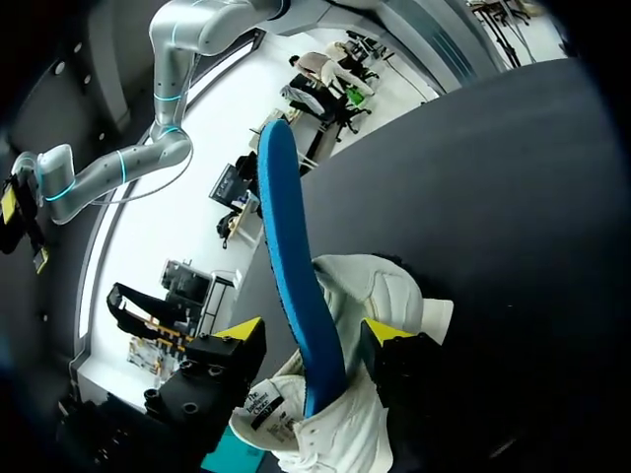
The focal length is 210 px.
- What's the camera depth reading for pixel [330, 98] (metres)?
= 2.23
- What is the distance between the camera and pixel [285, 108] (metres)?
= 3.41
- the depth at pixel [445, 172] (metres)?
= 0.21
- Who is nearer to the camera, pixel [335, 106] or pixel [322, 189]?
= pixel [322, 189]
- dist pixel [138, 263] to pixel [445, 172] (metres)?
= 3.32
- Give the depth of pixel [138, 263] relative to the camera. In metres, please.
= 2.17
